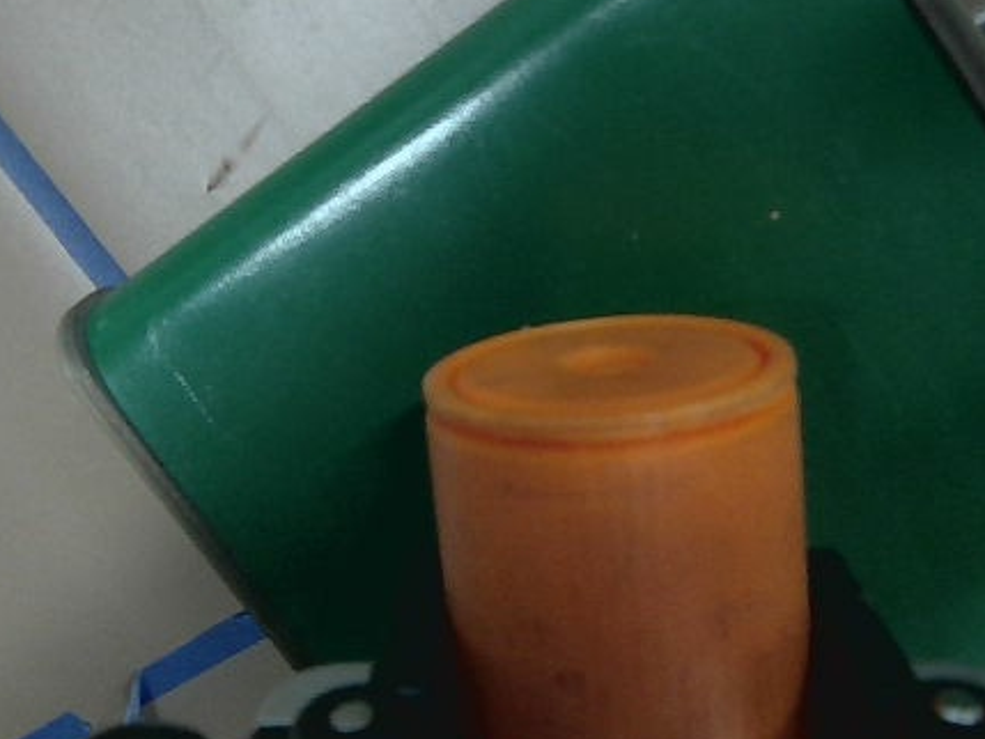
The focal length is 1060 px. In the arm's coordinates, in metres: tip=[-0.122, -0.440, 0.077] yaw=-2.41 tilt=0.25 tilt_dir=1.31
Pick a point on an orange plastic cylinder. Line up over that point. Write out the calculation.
Orange plastic cylinder: pixel (614, 455)
Spot straight below the gripper: (619, 606)
Gap right in the image ≈ 0.004 m
Gap up in the image ≈ 0.038 m
Image right, in the arm's axes = (cos(yaw), sin(yaw)) = (cos(-2.41), sin(-2.41)) = (-0.744, -0.668)
Image up, in the arm's axes = (-sin(yaw), cos(yaw)) = (0.668, -0.744)
Move = gap right × image right + gap up × image up = 0.004 × (-0.744, -0.668) + 0.038 × (0.668, -0.744) = (0.022, -0.031) m
Target = tip + move = (-0.122, -0.440) + (0.022, -0.031) = (-0.100, -0.471) m
Length of the move = √(0.022² + (-0.031)²) = 0.038 m
Already lined up (within 0.02 m)? 0.038 ≥ 0.02, so no
